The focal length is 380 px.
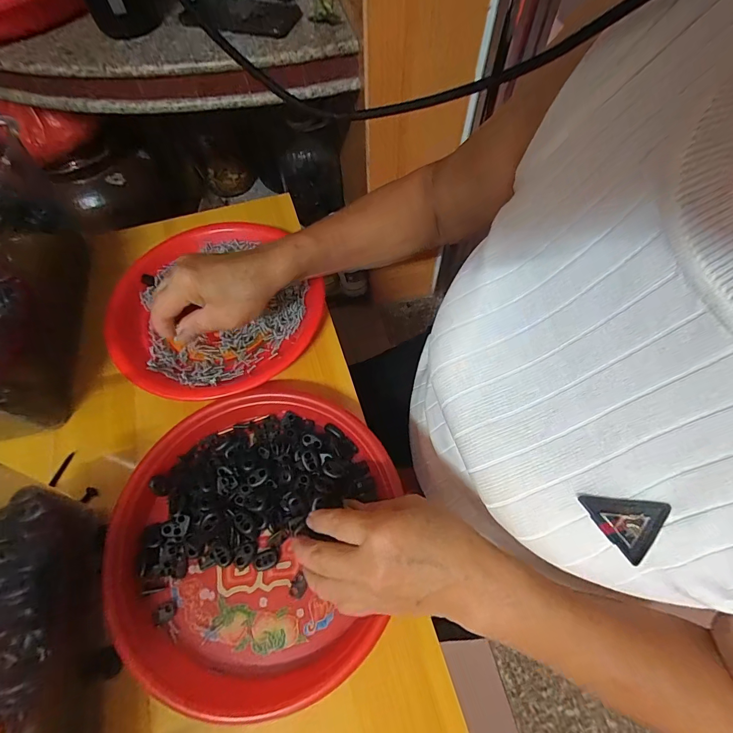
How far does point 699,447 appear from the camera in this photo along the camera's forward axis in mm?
156

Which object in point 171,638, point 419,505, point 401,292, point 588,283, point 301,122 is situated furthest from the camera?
point 401,292

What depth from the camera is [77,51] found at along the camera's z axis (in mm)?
523

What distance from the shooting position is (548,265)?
208 mm

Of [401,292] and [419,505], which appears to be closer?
[419,505]

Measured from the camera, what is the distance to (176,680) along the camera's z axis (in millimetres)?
270

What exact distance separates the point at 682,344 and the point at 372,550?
196 millimetres

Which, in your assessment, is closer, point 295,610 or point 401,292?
point 295,610

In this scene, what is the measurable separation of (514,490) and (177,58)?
0.675 meters

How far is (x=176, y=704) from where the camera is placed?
0.258 metres

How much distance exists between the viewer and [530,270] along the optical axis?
219 millimetres

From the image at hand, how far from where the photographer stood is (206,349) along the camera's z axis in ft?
1.340

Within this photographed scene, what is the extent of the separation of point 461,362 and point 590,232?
103 mm

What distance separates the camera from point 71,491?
34.7 centimetres

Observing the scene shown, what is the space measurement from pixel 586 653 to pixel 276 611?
221mm

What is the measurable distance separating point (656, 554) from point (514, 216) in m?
0.199

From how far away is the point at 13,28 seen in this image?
55.1 cm

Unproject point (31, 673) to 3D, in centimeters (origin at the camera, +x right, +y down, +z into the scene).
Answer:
(-21.3, 19.6, 24.0)

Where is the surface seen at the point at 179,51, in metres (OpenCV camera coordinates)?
(-0.256, -0.432, 0.517)

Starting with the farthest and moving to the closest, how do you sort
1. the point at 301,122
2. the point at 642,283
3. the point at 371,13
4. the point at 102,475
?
1. the point at 301,122
2. the point at 371,13
3. the point at 102,475
4. the point at 642,283

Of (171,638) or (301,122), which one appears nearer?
(171,638)

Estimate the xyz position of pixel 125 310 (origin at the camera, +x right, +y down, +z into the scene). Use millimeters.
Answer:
(-268, -62, 419)

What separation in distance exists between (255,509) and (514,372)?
0.232m
